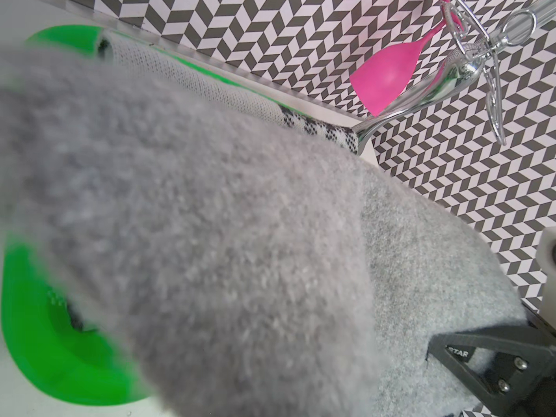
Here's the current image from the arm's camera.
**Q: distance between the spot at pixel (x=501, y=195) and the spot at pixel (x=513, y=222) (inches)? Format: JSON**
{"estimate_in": 2.5}

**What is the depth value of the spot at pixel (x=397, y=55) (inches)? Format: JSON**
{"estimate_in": 18.1}

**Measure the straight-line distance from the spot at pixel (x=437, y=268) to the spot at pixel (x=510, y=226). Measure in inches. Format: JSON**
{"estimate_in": 22.9}

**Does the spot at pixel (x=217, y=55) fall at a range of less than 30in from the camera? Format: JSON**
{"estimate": true}

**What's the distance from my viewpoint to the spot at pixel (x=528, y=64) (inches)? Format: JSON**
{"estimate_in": 21.3}

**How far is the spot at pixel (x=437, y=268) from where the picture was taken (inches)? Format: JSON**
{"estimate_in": 7.3}

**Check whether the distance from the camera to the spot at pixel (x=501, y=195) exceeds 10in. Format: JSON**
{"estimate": true}

